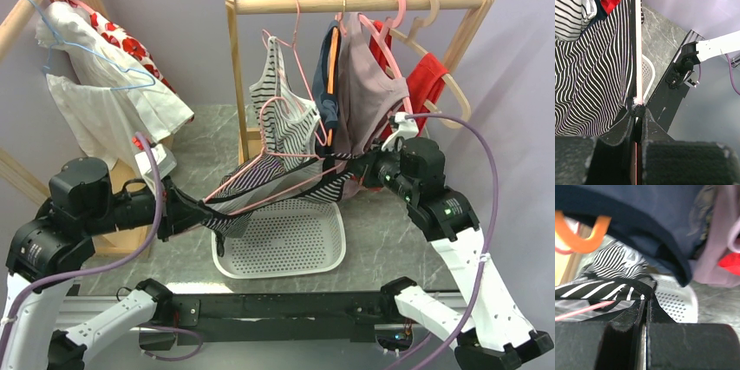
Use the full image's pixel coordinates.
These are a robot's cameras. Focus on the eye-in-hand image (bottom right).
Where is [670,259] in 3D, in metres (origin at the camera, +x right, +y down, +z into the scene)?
(0.040, -0.031, 0.264)

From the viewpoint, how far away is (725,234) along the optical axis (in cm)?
30.0

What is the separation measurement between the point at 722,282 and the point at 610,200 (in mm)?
330

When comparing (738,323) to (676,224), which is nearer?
(676,224)

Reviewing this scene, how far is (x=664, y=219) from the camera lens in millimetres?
200

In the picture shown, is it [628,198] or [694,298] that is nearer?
[628,198]

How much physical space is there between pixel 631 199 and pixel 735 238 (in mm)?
139

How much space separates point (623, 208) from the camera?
5.40 inches

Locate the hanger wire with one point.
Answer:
[584,310]

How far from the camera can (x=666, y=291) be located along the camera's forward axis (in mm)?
463

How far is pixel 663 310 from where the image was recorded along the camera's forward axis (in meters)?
0.094

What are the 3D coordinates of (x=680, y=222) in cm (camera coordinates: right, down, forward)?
(5.2, -8.6, 23.5)

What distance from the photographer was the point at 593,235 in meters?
0.137

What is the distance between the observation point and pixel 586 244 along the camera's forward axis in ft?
0.430

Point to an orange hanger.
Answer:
[584, 245]

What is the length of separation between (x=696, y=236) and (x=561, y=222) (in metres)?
0.245

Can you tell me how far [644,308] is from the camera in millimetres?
99

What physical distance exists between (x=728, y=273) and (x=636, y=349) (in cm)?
34.5

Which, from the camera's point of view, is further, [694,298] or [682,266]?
[694,298]
